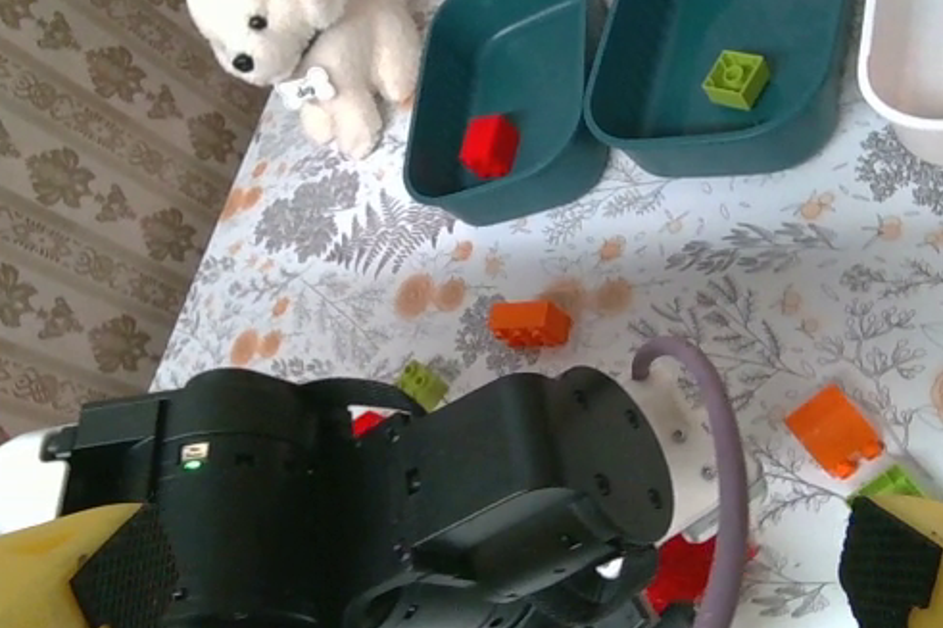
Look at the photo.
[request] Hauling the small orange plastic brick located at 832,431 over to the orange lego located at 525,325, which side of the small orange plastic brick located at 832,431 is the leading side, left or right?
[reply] left
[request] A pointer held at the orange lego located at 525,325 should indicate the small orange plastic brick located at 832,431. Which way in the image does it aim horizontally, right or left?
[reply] right
